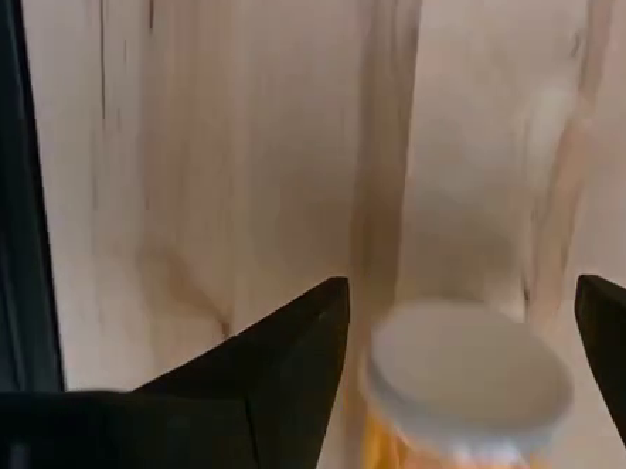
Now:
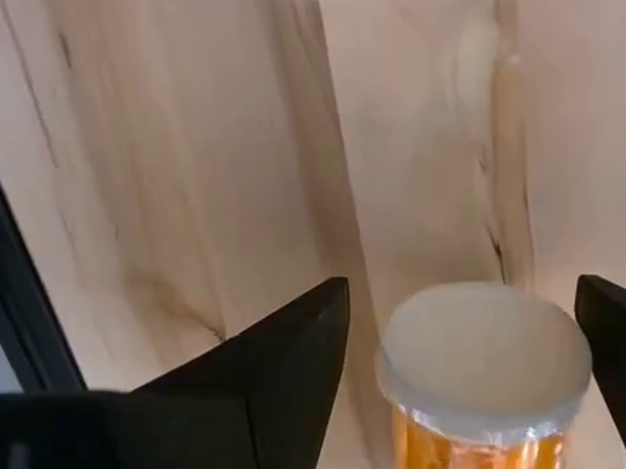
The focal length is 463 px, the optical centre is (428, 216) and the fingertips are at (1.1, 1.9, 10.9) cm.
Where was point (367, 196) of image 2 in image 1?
[416, 216]
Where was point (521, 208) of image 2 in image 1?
[559, 261]
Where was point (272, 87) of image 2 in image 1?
[351, 95]
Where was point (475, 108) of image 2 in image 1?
[540, 159]
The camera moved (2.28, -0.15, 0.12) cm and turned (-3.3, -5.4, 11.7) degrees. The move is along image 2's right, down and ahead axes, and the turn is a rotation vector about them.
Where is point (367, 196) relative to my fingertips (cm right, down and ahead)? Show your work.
In image 1: (416, 216)
Lens distortion: small
Without the rotation = (416, 216) rotated by (3.3, 5.4, -11.7) degrees = (457, 187)
Parallax in x = 457 - 367 = 90 px
Pixels from centre = 457 - 428 = 29 px
Depth = (focal length × move right - pixels from centre × move ahead) / parallax = (463 × 2.28 - 29 × 0.12) / 90 = (1055.64 - 3.48) / 90 = 1052.16 / 90 = 11.7 cm
Right of the camera = (x - centre x) × depth / focal length = (367 - 428) × 11.7 / 463 = -1.5 cm
Down from the camera = (y - centre y) × depth / focal length = (196 - 216) × 11.7 / 463 = -0.5 cm
Offset = (right, down, depth) - fingertips = (-1.5, -0.5, 11.7) - (1.1, 1.9, 10.9) = (-2.6, -2.4, 0.8) cm
Between the fingers? no
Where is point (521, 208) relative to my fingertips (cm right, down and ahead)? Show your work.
In image 1: (559, 261)
Lens distortion: small
Without the rotation = (559, 261) rotated by (3.3, 5.4, -11.7) degrees = (611, 203)
Parallax in x = 611 - 521 = 90 px
Pixels from centre = 611 - 428 = 183 px
Depth = (focal length × move right - pixels from centre × move ahead) / parallax = (463 × 2.28 - 183 × 0.12) / 90 = (1055.64 - 21.96) / 90 = 1033.68 / 90 = 11.5 cm
Right of the camera = (x - centre x) × depth / focal length = (521 - 428) × 11.5 / 463 = 2.3 cm
Down from the camera = (y - centre y) × depth / focal length = (208 - 216) × 11.5 / 463 = -0.2 cm
Offset = (right, down, depth) - fingertips = (2.3, -0.2, 11.5) - (1.1, 1.9, 10.9) = (1.2, -2.1, 0.6) cm
Between the fingers? maybe
